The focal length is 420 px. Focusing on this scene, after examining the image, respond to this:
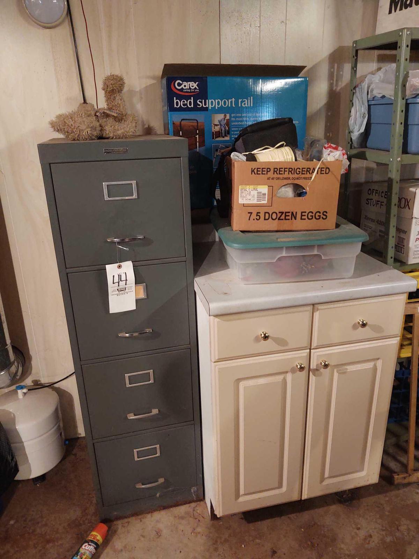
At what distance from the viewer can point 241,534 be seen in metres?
1.56

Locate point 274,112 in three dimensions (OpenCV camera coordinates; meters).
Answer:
(0.26, -0.68, 1.69)

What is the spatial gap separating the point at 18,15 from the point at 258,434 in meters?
1.68

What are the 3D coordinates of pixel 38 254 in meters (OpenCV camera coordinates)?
(-0.72, -0.11, 1.76)

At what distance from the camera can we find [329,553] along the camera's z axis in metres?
1.49

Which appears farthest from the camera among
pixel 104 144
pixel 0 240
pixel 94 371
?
pixel 0 240

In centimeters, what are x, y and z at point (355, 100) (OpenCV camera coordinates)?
(59, -73, 170)

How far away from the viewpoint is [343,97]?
5.98 feet

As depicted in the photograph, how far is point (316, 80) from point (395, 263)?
0.84m

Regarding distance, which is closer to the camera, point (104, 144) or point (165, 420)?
point (104, 144)

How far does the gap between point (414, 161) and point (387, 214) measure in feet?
0.67

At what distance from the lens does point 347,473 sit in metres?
1.58

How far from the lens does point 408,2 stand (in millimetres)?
1590

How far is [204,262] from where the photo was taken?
61.2 inches

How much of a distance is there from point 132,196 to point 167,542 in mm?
1262

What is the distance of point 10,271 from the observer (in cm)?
176

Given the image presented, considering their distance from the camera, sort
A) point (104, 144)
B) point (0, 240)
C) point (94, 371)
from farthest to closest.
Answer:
point (0, 240), point (94, 371), point (104, 144)

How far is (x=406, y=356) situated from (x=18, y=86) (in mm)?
1818

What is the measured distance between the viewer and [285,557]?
4.85 feet

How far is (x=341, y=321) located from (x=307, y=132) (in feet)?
3.04

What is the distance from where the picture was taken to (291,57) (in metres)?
1.72

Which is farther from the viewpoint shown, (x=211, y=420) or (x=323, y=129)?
(x=323, y=129)

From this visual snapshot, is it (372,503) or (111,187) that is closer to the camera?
(111,187)
